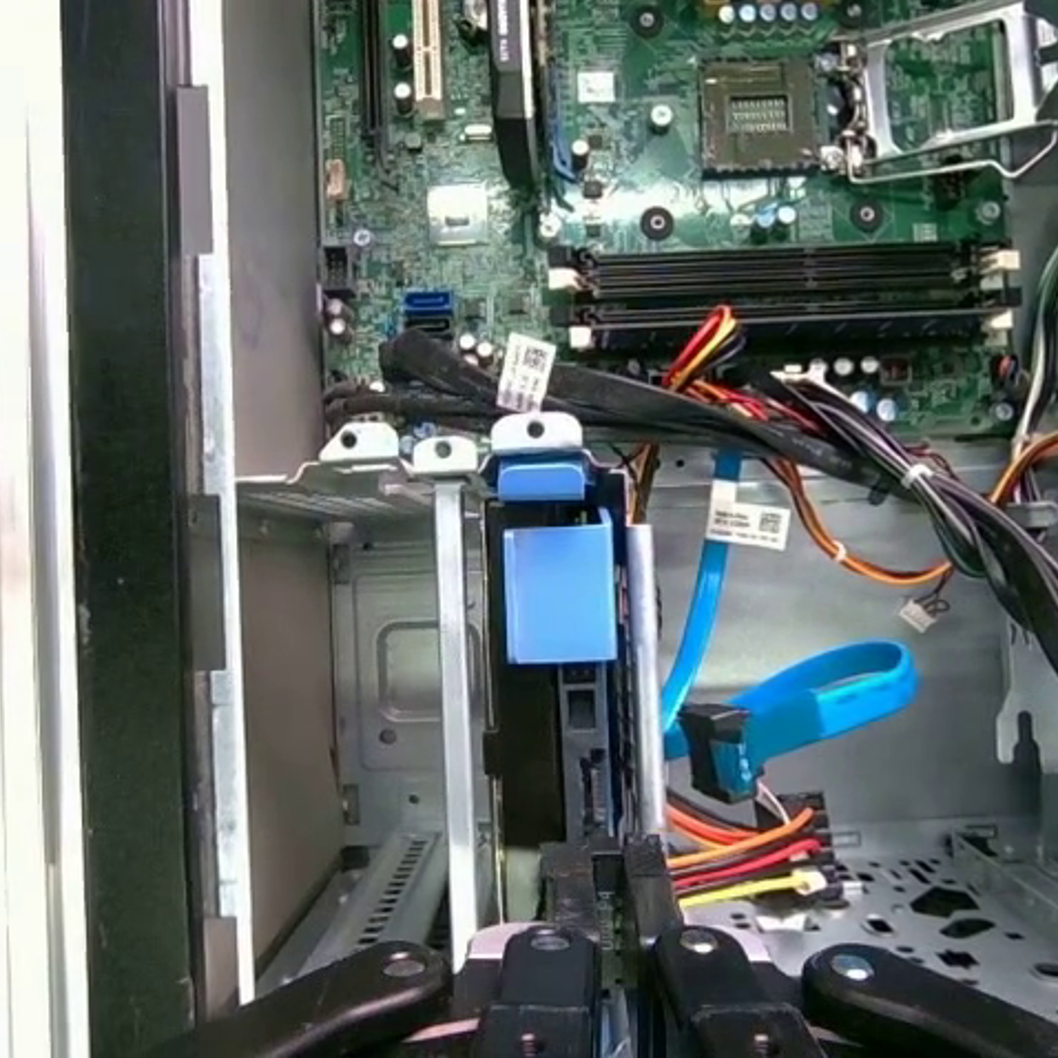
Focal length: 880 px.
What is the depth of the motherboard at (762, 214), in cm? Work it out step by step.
Actual size ≈ 24.2 cm
Opposite edges: (322, 214), (1003, 214)
Apparent size = 1003 - 322 = 681 px
Distance from the camera = focal length * actual size / apparent size = 880 * 24.2 / 681 = 31.3 cm
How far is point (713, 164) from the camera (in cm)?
31.2
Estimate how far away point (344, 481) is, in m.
0.190
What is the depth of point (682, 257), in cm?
30.6
